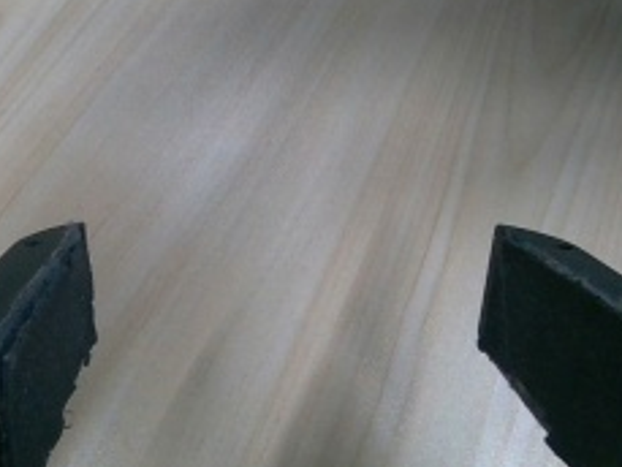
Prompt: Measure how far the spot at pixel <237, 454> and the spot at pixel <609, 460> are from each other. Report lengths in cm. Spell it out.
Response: Eight centimetres.

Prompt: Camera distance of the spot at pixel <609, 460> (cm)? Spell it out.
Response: Eight centimetres.

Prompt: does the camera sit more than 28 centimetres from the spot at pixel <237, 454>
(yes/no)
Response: No.

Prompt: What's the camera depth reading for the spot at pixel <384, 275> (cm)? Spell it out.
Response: Sixteen centimetres.

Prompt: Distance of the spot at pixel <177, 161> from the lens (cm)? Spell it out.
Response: Sixteen centimetres.

